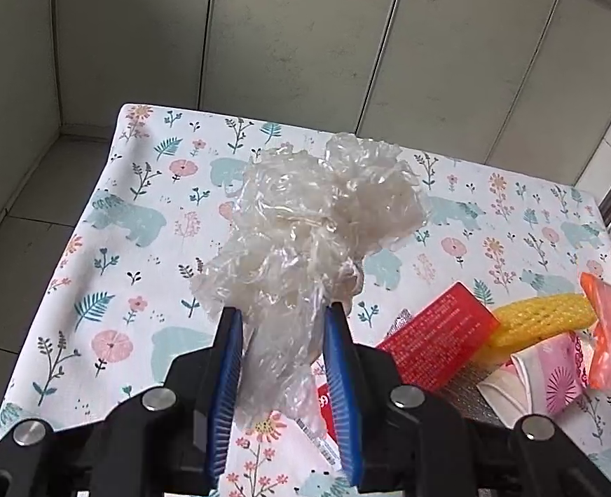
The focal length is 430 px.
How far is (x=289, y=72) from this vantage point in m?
0.934

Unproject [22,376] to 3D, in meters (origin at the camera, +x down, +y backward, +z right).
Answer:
(0.071, -0.184, -0.146)

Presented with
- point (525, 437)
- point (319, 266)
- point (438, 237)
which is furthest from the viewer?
point (438, 237)

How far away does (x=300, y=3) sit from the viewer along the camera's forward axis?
0.813 meters

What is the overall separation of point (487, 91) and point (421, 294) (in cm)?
88.2

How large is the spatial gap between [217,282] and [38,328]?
0.503 ft

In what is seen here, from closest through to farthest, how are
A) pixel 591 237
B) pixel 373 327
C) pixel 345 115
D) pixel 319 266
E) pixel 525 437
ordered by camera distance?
1. pixel 525 437
2. pixel 319 266
3. pixel 373 327
4. pixel 591 237
5. pixel 345 115

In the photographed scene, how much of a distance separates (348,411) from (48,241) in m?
0.892

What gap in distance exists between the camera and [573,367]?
237 mm

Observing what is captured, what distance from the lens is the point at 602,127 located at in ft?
3.398

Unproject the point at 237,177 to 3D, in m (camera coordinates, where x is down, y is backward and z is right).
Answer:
(-0.056, -0.340, -0.055)

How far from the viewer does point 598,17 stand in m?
0.796

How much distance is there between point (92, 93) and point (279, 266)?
40.89 inches

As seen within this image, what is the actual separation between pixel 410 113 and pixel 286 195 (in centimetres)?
98.4

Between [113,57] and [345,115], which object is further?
[345,115]

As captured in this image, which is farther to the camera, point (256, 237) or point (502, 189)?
point (502, 189)

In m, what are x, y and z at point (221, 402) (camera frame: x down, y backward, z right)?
(0.032, -0.083, -0.017)

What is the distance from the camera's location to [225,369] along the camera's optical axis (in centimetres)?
9.2

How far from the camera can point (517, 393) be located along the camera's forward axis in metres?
0.221

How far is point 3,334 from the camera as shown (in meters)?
0.628

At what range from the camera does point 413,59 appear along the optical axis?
0.916m

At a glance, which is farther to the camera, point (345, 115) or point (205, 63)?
point (345, 115)

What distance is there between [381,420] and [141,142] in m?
0.323
